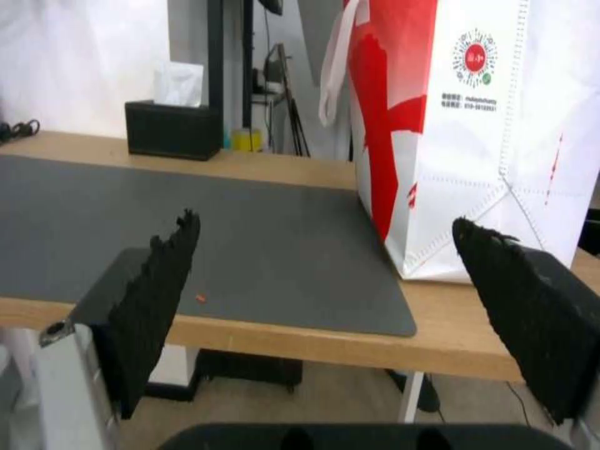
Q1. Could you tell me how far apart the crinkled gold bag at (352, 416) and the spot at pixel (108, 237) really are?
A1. Crinkled gold bag not visible.

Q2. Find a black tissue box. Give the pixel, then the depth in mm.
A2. (173, 129), 732 millimetres

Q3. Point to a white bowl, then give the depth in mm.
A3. Not in the image.

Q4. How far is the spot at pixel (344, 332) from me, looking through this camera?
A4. ~294 millimetres.

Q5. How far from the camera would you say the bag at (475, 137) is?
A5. ~322 millimetres.

